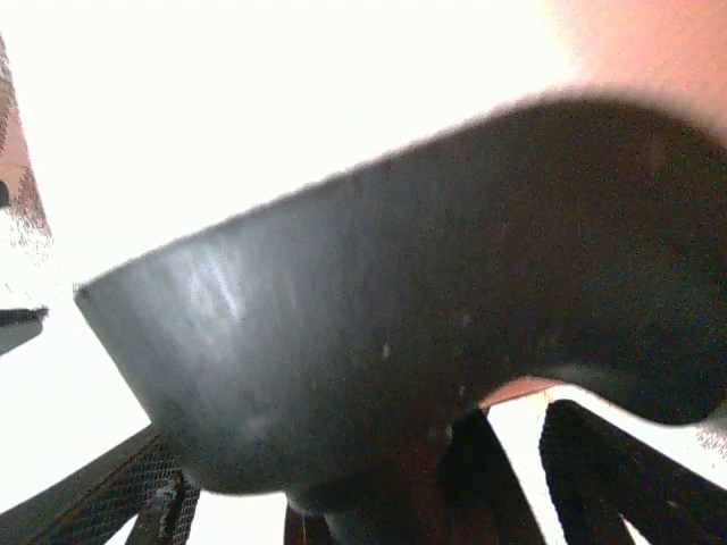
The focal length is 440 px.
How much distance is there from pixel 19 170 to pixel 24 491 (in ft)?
0.61

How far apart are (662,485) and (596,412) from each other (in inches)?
8.42

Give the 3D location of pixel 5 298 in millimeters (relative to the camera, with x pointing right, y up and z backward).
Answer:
(-210, -12, -254)

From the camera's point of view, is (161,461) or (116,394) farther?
(116,394)

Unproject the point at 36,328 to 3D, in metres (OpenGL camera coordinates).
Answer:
(-0.123, -0.019, -0.163)

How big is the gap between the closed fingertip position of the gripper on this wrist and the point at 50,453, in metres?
0.26

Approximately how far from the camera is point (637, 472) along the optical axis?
63mm

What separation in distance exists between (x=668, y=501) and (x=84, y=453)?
29.5 cm

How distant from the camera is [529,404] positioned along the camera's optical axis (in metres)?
0.25

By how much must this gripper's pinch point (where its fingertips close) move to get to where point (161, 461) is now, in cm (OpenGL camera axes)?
(-3.7, 0.0, 2.0)

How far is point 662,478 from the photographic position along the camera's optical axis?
0.197 feet

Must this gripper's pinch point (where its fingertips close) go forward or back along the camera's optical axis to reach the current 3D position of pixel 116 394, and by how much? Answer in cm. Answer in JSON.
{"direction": "forward", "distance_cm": 15.9}

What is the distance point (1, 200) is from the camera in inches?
9.52

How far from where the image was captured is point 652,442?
24.6 centimetres

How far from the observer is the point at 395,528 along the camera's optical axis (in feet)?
0.23

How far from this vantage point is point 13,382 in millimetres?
256

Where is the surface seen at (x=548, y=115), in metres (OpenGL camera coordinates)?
(0.022, 0.020, -0.054)

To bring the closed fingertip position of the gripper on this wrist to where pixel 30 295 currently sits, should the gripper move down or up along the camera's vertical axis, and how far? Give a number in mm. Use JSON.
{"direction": "up", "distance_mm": 21}

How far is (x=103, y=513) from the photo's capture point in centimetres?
6.1

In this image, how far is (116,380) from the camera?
254mm

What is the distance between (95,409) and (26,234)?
10.9 cm

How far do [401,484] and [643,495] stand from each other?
0.03 m

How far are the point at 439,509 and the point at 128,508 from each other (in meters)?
0.05

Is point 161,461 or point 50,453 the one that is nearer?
point 161,461
